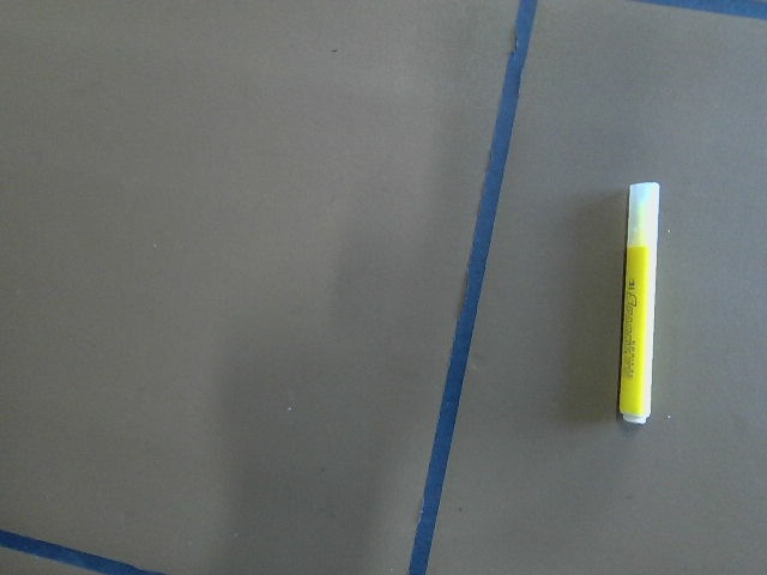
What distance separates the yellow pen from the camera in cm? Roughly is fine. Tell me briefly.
It's about 31 centimetres away.

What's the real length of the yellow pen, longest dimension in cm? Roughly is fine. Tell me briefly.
Around 13 centimetres long.

